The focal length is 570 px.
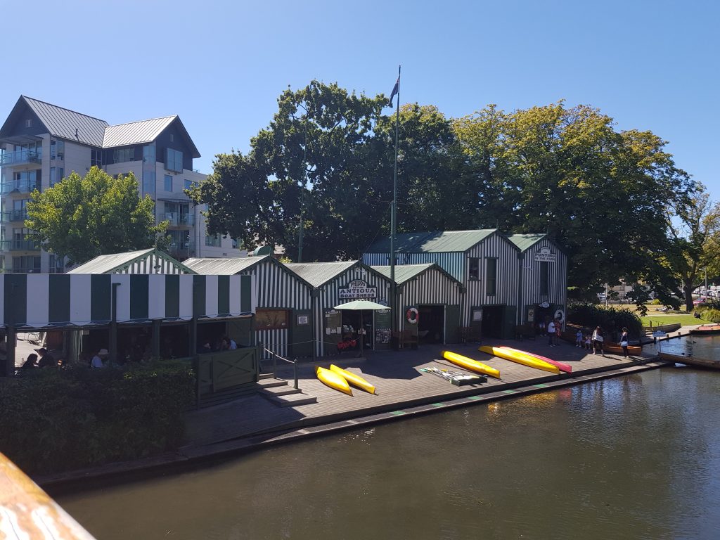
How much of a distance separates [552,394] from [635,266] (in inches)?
722

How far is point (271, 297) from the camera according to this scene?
23.6m

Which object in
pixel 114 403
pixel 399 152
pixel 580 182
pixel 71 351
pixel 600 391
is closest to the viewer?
pixel 114 403

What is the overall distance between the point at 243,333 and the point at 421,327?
13059 millimetres

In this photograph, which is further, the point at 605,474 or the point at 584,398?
the point at 584,398

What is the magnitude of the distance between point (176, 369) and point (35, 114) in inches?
1809

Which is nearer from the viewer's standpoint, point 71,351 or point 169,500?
point 169,500

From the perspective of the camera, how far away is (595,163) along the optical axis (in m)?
36.8

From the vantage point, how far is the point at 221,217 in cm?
4247

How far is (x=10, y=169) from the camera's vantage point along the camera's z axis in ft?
172

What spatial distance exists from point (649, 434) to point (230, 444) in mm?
12416

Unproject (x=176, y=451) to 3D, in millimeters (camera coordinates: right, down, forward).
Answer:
(-4471, 4420, 13867)

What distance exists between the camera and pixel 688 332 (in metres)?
45.8

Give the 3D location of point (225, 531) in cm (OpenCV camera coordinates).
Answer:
(-245, 475, 1037)

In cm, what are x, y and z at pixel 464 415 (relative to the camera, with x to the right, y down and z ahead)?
(349, 485, 1906)

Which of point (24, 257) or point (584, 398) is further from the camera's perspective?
point (24, 257)

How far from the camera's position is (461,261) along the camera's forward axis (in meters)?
30.9

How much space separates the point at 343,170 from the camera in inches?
1677

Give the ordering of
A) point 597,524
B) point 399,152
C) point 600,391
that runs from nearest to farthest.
point 597,524 < point 600,391 < point 399,152

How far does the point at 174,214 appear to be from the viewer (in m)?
54.5

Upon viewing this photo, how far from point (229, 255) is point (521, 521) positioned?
55.4 m

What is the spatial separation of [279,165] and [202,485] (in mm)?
32377

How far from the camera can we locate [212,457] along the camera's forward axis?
13953 mm
